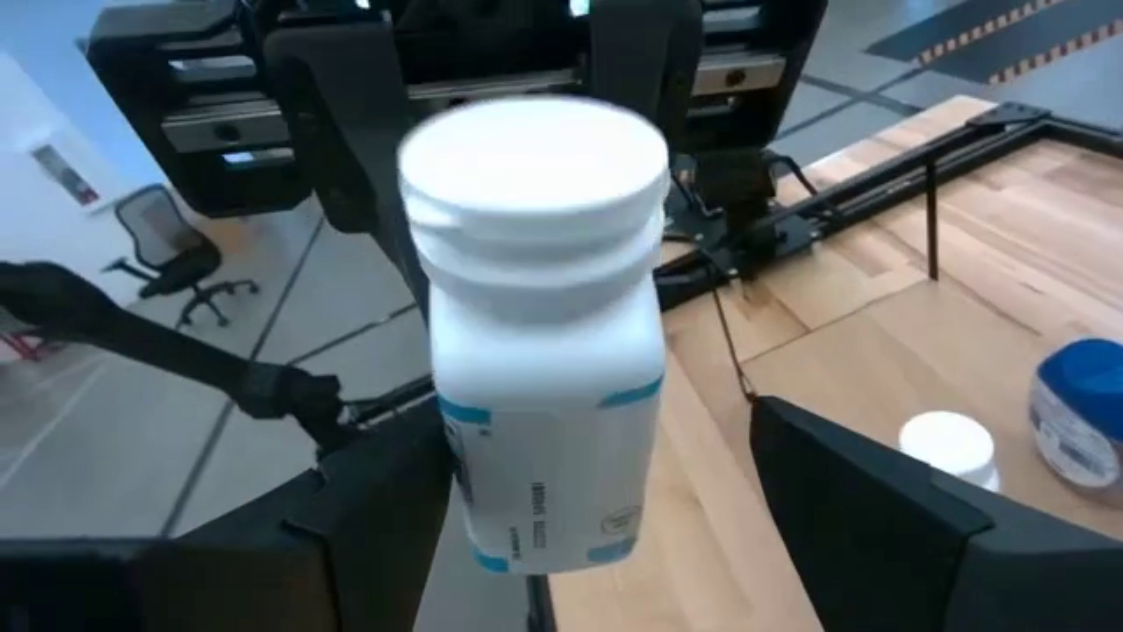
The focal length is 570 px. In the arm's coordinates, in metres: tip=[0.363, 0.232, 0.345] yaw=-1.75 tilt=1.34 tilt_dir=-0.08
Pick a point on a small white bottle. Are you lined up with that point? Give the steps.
Small white bottle: at (532, 172)
Where the gripper would land if lowered straight down: (613, 419)
Offset right in the image ≈ 0.009 m, after correcting for the viewing angle (in raw pixels, the point is left of the landing spot)
Offset up in the image ≈ -0.009 m, after correcting for the viewing angle (in raw pixels, the point is above the landing spot)
Image right, in the arm's axes = (cos(yaw), sin(yaw)) = (cos(-1.75), sin(-1.75)) = (-0.178, -0.984)
Image up, in the arm's axes = (-sin(yaw), cos(yaw)) = (0.984, -0.178)
Move = offset right × image right + offset up × image up = 0.009 × (-0.178, -0.984) + (-0.009) × (0.984, -0.178) = (-0.010, -0.007) m
New position = tip + move = (0.363, 0.232) + (-0.010, -0.007) = (0.353, 0.225) m
Length of the move = √((-0.010)² + (-0.007)²) = 0.012 m
Lined up (within 0.02 m)? 0.012 < 0.02, so yes
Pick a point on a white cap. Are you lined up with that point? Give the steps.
White cap: at (944, 439)
Where the gripper would land if lowered straight down: (613, 419)
Offset right in the image ≈ 0.121 m
Offset up in the image ≈ 0.140 m, after correcting for the viewing angle (in raw pixels, the point is below the landing spot)
Image right, in the arm's axes = (cos(yaw), sin(yaw)) = (cos(-1.75), sin(-1.75)) = (-0.178, -0.984)
Image up, in the arm's axes = (-sin(yaw), cos(yaw)) = (0.984, -0.178)
Move = offset right × image right + offset up × image up = 0.121 × (-0.178, -0.984) + 0.140 × (0.984, -0.178) = (0.116, -0.144) m
New position = tip + move = (0.363, 0.232) + (0.116, -0.144) = (0.479, 0.088) m
Length of the move = √(0.116² + (-0.144)²) = 0.185 m
Lined up (within 0.02 m)? 0.185 ≥ 0.02, so no
